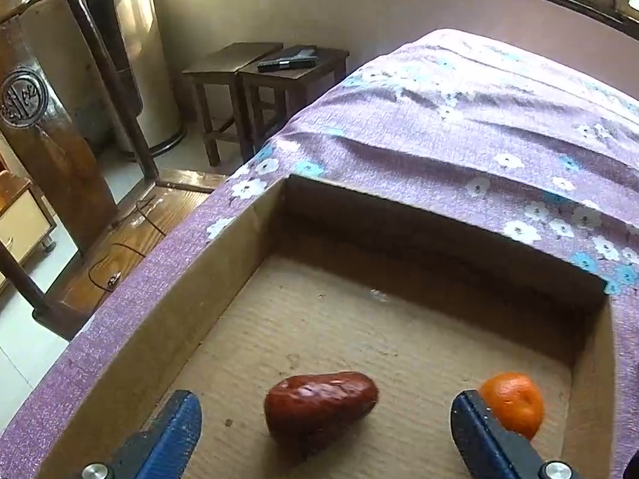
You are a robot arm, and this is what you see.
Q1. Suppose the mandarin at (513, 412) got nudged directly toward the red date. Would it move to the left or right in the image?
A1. left

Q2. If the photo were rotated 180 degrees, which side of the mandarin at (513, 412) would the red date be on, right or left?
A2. right

